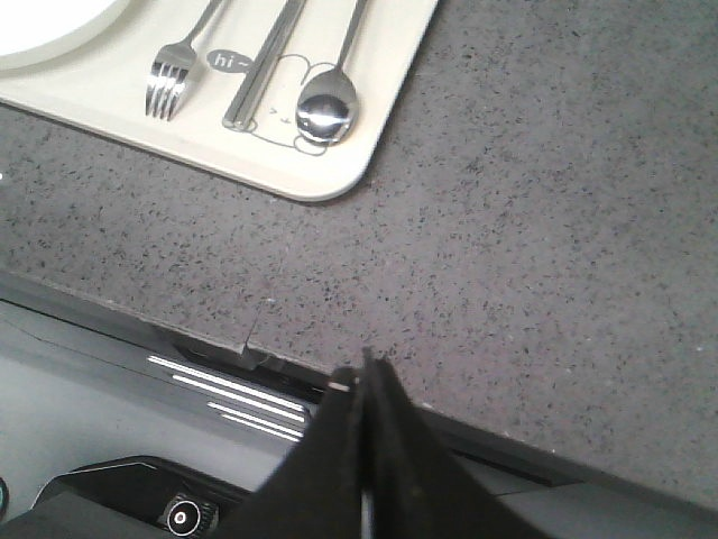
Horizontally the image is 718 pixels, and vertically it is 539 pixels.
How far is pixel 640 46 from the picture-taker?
0.372m

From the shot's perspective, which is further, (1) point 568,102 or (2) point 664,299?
(1) point 568,102

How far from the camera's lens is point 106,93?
0.350 m

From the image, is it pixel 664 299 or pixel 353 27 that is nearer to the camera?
pixel 664 299

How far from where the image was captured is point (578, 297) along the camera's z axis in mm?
295

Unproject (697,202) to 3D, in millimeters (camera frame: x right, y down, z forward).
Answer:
(196, -31, 320)

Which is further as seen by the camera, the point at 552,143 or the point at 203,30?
the point at 203,30

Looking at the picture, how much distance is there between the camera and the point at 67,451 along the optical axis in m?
1.051

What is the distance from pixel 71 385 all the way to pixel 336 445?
46.38 inches

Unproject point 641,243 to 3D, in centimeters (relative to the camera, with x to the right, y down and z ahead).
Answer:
(15.9, -0.7, 30.9)

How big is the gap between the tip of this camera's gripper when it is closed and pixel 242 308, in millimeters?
185

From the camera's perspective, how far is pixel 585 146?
13.26 inches

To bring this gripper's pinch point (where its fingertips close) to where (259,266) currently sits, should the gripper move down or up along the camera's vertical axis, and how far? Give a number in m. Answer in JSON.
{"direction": "up", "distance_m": 0.026}

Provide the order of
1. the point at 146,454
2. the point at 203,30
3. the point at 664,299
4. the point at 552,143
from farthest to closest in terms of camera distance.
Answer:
the point at 146,454 → the point at 203,30 → the point at 552,143 → the point at 664,299

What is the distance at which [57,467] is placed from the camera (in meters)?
1.040

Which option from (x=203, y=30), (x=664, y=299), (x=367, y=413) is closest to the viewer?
(x=367, y=413)

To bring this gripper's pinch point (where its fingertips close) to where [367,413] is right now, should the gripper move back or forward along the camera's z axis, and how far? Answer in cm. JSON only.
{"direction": "back", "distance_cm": 2.4}

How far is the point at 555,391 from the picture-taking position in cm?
27.4

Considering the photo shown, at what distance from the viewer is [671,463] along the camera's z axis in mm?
260

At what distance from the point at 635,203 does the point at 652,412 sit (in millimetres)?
118

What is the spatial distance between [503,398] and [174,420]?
932 millimetres

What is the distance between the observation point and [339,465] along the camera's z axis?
0.252 ft

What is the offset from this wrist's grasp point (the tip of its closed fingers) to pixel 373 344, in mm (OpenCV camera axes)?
(6, 13, 167)

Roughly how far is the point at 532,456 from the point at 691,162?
20.0cm

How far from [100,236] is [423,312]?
18.3 centimetres

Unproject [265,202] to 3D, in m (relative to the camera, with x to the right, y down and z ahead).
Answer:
(-0.052, -0.031, 0.319)

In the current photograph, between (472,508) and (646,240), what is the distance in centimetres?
28.8
